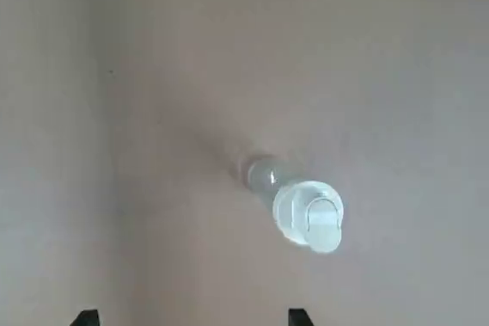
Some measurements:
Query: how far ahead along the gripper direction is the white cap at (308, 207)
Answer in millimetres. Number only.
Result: 117
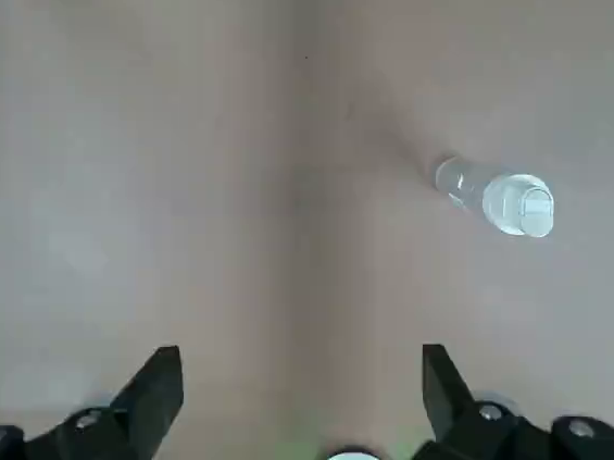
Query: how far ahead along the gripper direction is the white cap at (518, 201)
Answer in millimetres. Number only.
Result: 233
